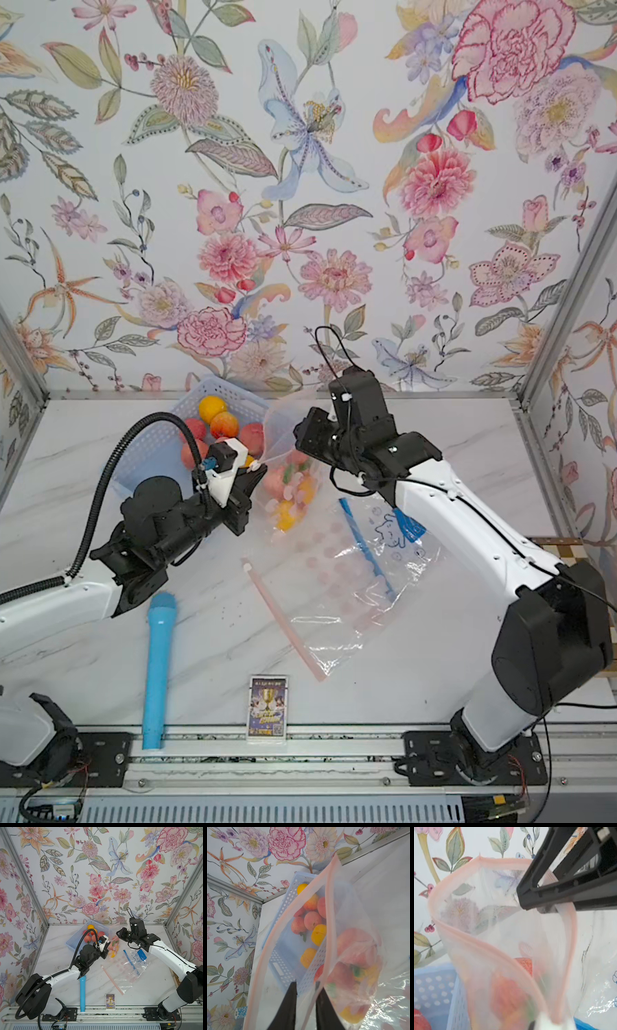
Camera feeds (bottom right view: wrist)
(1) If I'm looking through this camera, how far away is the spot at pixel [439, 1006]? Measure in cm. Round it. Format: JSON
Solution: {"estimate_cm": 42}
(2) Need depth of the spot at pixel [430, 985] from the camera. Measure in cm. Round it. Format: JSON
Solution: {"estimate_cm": 40}
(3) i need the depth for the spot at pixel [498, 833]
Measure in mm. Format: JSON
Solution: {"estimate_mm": 578}
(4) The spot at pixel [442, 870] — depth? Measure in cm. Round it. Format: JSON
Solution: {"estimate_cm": 53}
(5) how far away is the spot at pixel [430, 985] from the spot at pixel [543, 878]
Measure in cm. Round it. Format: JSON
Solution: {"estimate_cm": 30}
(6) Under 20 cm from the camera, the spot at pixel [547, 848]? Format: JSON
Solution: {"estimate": true}
